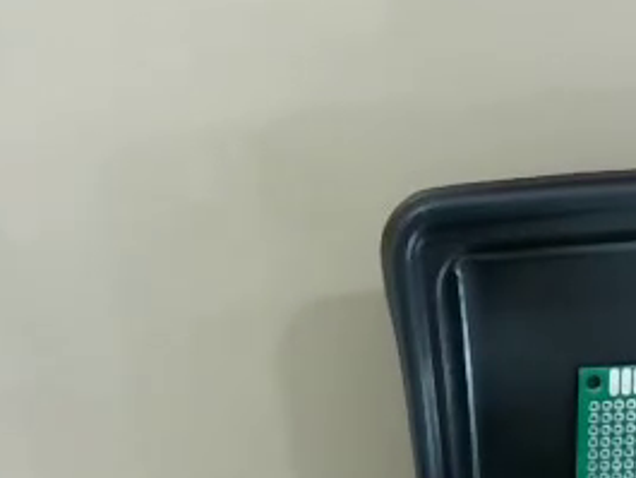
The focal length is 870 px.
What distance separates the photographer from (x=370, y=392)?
0.540 ft

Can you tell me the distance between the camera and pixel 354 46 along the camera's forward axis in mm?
157

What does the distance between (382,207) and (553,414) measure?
0.05 meters

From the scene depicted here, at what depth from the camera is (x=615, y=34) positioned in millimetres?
152

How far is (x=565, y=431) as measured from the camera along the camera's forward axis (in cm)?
16.1

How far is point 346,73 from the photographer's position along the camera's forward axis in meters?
0.16

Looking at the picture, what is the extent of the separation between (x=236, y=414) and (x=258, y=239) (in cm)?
3.5

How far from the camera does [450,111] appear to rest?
157 mm

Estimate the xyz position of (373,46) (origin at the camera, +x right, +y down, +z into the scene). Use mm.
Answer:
(10, -35, 156)

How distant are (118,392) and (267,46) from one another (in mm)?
74

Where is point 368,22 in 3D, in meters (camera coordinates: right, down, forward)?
(0.009, -0.040, 0.156)

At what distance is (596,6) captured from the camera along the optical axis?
0.15 metres

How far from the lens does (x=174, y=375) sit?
0.549 ft

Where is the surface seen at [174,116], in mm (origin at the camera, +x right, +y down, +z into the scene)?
(-27, -23, 161)

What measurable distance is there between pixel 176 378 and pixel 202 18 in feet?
0.23

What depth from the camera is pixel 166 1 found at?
0.519ft

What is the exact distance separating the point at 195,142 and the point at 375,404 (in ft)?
0.20

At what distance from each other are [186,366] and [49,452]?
3.7cm
